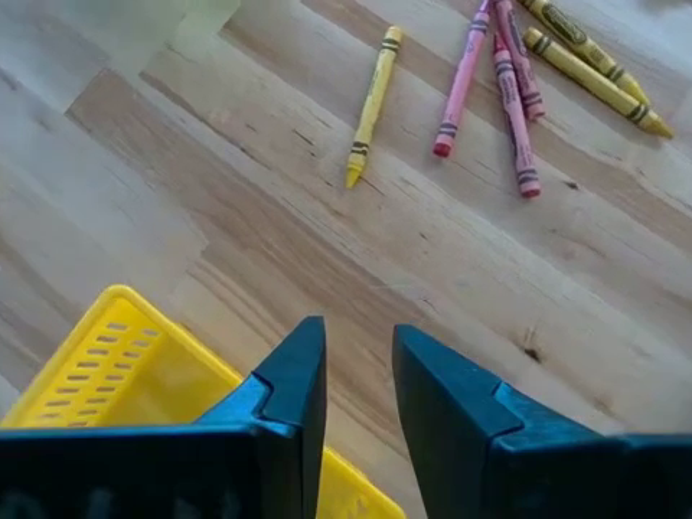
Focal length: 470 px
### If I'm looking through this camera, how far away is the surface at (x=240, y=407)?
65 mm

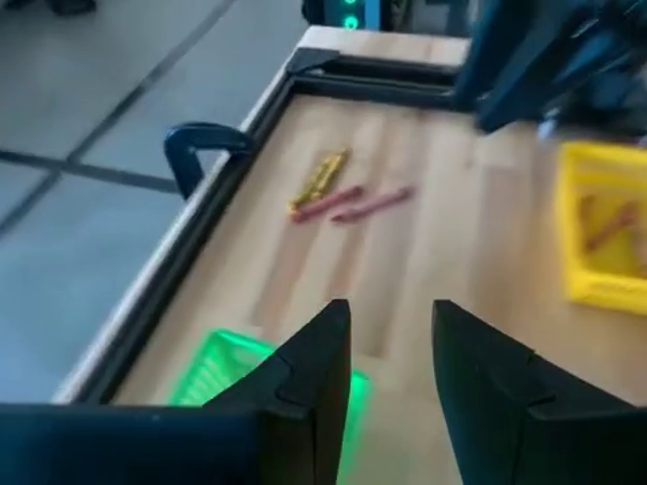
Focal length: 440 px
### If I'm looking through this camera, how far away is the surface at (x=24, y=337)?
1380 mm

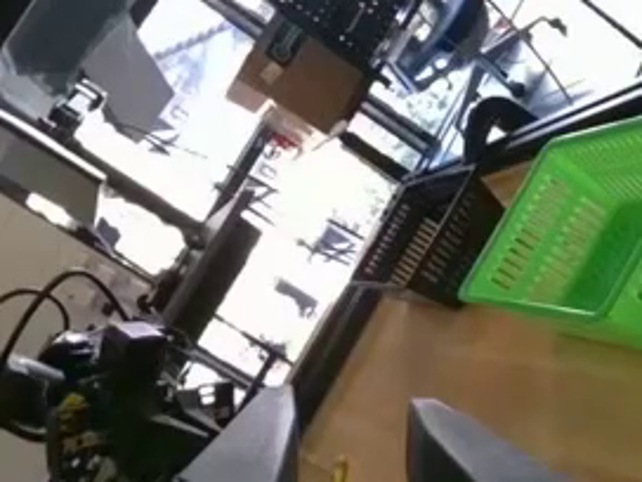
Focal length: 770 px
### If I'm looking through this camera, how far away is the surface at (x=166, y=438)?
592 mm

